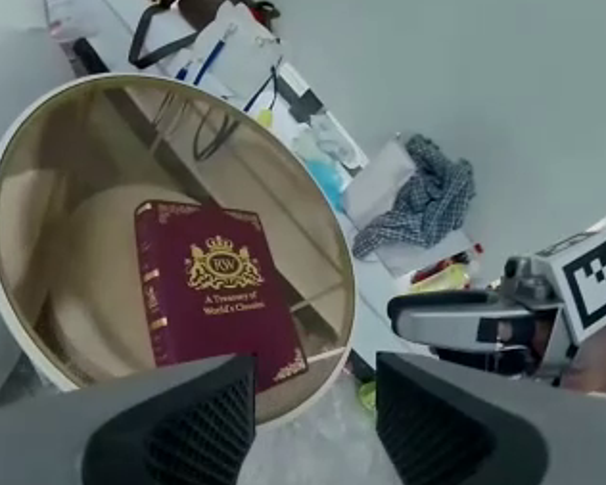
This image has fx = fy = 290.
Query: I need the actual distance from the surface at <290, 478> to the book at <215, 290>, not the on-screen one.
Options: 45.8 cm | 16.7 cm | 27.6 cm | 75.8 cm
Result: 75.8 cm
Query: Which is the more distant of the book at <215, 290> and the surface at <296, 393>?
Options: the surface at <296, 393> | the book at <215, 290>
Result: the surface at <296, 393>
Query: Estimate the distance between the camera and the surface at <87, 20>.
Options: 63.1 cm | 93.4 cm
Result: 63.1 cm
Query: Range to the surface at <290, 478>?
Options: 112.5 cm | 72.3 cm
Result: 72.3 cm
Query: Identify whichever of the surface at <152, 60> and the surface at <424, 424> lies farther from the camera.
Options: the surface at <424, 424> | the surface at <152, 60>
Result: the surface at <152, 60>
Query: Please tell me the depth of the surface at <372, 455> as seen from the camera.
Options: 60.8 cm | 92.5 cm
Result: 92.5 cm
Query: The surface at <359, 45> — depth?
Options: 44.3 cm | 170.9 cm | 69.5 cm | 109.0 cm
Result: 69.5 cm
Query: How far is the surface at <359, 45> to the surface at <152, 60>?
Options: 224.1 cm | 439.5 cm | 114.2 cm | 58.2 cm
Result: 58.2 cm
